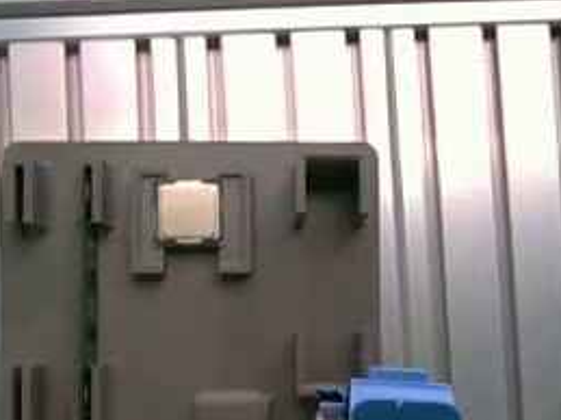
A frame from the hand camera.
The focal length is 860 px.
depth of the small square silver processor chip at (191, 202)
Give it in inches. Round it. 18 inches.
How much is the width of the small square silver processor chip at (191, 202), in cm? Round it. 3 centimeters.
